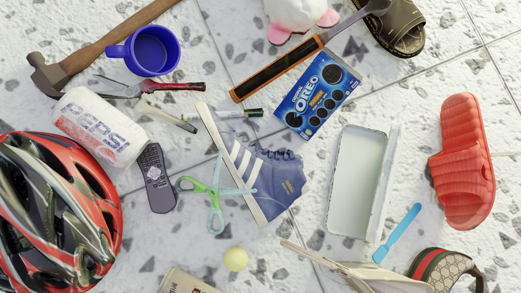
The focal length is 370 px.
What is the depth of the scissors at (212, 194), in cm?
60.1
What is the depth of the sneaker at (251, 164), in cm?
62.1
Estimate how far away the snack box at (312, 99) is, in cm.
63.2
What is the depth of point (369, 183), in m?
0.601
